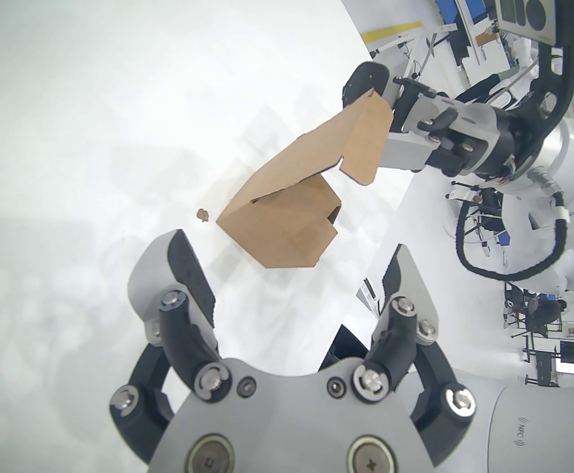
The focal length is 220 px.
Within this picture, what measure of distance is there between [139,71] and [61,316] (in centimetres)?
21.6

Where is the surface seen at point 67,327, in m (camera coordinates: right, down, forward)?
(-0.159, 0.065, 0.140)

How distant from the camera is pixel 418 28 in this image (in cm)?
289.8

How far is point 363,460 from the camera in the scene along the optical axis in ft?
0.142

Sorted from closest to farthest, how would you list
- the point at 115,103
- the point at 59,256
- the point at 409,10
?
the point at 59,256
the point at 115,103
the point at 409,10

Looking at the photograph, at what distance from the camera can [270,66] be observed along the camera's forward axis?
294mm

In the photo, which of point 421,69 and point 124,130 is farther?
point 421,69

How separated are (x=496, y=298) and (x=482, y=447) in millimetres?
4841

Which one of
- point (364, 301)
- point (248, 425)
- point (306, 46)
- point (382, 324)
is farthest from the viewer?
point (364, 301)

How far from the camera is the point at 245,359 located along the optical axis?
22.0 cm

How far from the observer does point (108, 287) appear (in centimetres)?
15.8

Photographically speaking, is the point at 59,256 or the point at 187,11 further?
the point at 187,11

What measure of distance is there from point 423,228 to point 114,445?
99.13 inches

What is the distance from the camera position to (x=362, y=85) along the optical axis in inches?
8.06

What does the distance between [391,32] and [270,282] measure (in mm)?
3330

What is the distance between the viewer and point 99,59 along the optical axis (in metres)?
0.168

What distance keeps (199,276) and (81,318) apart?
130 millimetres

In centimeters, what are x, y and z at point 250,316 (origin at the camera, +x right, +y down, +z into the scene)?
(-4.6, 8.7, 23.0)

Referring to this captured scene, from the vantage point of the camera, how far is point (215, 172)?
0.741 feet

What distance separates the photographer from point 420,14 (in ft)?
10.352

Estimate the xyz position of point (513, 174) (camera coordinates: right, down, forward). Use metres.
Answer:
(0.184, -0.052, 0.166)

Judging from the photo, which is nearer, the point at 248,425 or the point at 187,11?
the point at 248,425

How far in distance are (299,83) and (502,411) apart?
58.5cm
